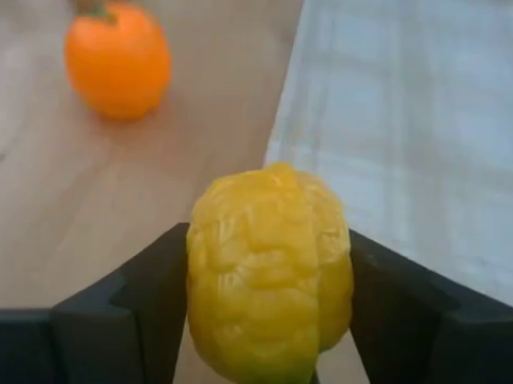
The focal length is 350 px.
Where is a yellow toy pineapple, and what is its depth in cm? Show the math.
Pixel: (267, 238)
Edge pixels: (188, 273), (351, 273)
Apparent span = 351 - 188 = 163 px
True span ≈ 4.0 cm
Distance = focal length × true span / apparent span = 350 × 4.0 / 163 = 8.6 cm
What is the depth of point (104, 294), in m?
0.064
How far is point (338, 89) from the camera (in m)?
0.217
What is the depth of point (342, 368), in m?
0.133
